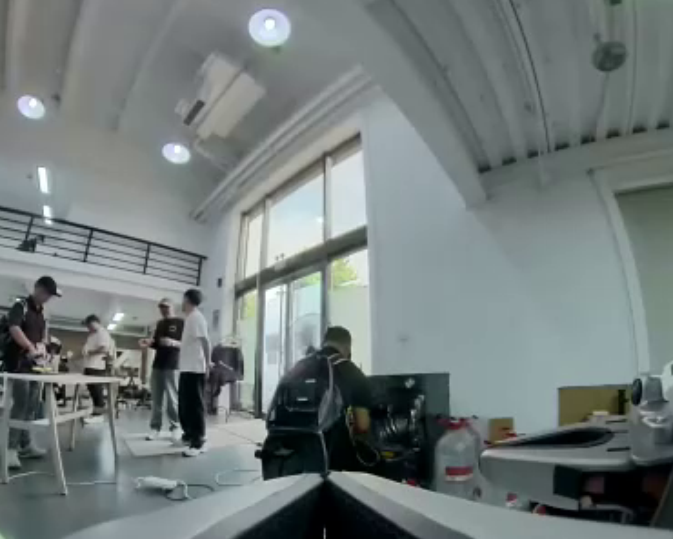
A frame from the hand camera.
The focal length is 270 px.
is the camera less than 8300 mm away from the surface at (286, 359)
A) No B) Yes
B)
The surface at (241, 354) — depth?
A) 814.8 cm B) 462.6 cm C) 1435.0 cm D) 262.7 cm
B)
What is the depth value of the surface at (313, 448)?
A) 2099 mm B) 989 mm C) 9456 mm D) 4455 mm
B)
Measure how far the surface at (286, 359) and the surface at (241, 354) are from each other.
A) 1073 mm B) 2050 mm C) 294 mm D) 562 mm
A)
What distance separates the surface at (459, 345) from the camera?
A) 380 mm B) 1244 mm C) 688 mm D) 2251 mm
D)
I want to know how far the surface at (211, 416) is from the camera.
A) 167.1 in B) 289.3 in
A)
